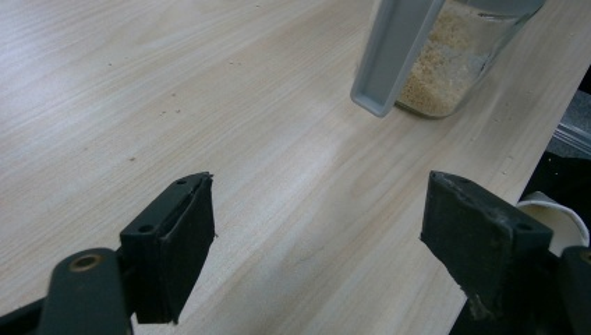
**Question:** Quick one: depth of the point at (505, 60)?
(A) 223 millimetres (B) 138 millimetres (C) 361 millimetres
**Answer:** A

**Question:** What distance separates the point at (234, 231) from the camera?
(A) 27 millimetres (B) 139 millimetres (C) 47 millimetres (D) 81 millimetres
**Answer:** B

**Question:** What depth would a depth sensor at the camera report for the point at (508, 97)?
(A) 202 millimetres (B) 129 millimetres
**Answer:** A

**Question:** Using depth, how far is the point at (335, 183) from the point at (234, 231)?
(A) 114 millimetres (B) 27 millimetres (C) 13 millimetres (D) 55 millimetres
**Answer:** D

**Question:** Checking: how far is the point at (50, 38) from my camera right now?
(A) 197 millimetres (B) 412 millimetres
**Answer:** A

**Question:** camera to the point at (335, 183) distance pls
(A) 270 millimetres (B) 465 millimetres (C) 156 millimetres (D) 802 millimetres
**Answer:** C

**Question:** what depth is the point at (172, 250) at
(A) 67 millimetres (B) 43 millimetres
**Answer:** A

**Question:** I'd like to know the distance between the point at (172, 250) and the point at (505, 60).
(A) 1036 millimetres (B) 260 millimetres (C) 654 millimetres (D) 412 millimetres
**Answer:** B

